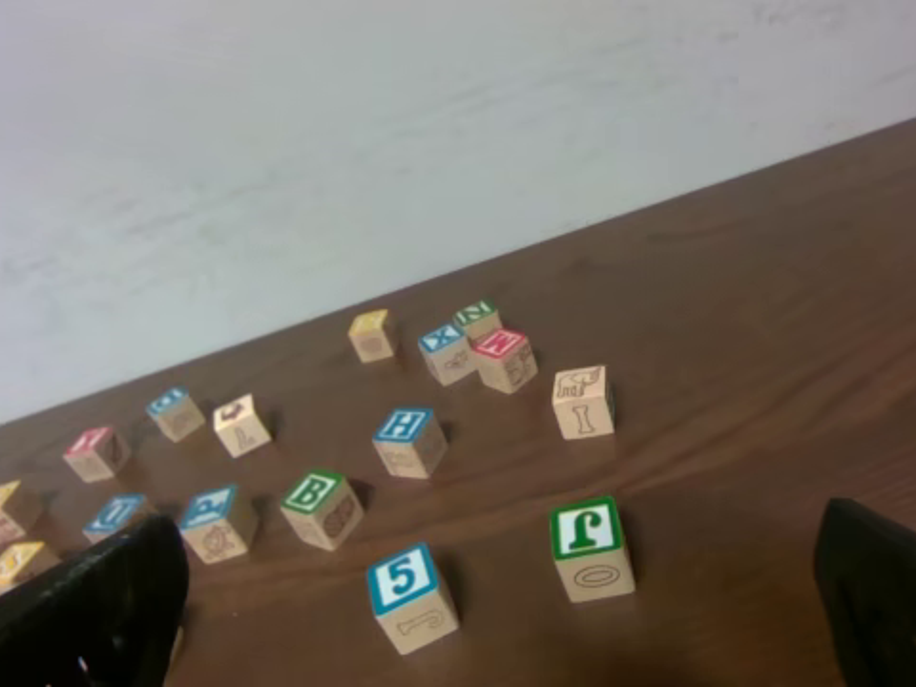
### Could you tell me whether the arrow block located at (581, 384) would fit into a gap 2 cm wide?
no

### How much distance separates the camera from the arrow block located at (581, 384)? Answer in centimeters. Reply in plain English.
The depth is 35.7 cm.

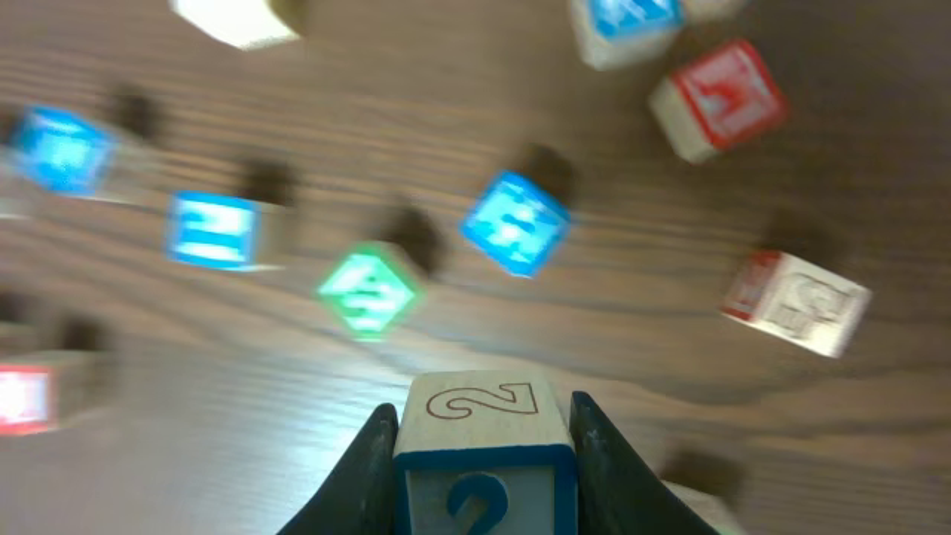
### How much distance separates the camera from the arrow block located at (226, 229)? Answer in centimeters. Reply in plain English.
The depth is 19.6 cm.

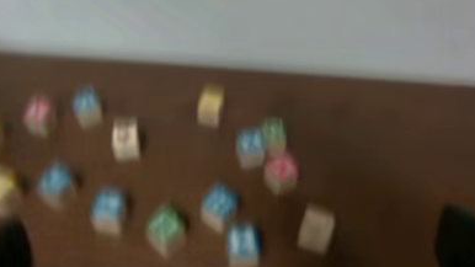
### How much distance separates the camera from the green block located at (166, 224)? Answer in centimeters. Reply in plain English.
The depth is 42.9 cm.

